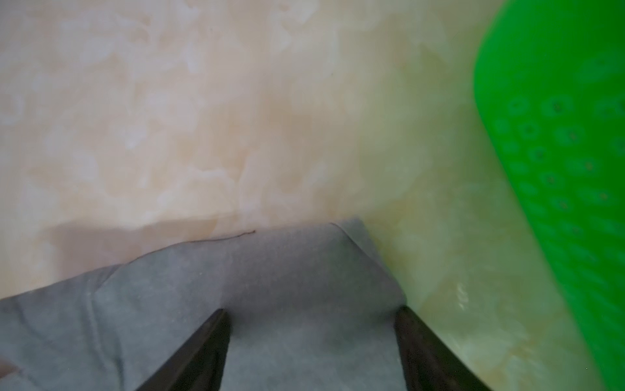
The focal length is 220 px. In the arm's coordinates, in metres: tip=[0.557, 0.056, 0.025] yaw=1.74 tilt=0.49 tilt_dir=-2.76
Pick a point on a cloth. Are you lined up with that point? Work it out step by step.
Cloth: at (309, 294)
Where the gripper would land: (308, 318)
Error right in the picture ≈ 0.001 m
Error up in the picture ≈ 0.010 m
Picture right, in the arm's axes = (cos(yaw), sin(yaw)) = (cos(1.74), sin(1.74)) = (-0.168, 0.986)
Picture up, in the arm's axes = (-sin(yaw), cos(yaw)) = (-0.986, -0.168)
Move = error right × picture right + error up × picture up = 0.001 × (-0.168, 0.986) + 0.010 × (-0.986, -0.168) = (-0.010, -0.001) m
New position = tip + move = (0.557, 0.056) + (-0.010, -0.001) = (0.547, 0.055) m
Length of the move = √((-0.010)² + (-0.001)²) = 0.010 m
Lined up (within 0.02 m)? 0.010 < 0.02, so yes
